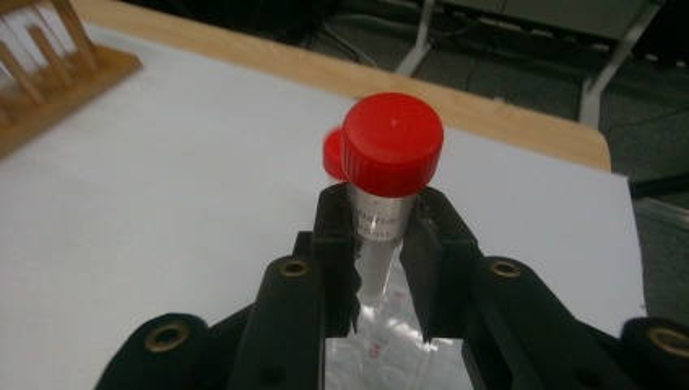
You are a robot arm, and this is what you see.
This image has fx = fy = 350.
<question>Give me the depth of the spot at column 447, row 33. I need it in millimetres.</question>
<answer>The distance from the camera to the spot at column 447, row 33 comes out to 1753 mm.</answer>
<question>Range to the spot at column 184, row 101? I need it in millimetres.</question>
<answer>The estimated depth of the spot at column 184, row 101 from the camera is 348 mm.</answer>
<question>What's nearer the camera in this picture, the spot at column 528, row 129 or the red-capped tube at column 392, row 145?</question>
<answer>The spot at column 528, row 129 and the red-capped tube at column 392, row 145 differ in depth, and the closer of them is the red-capped tube at column 392, row 145.</answer>
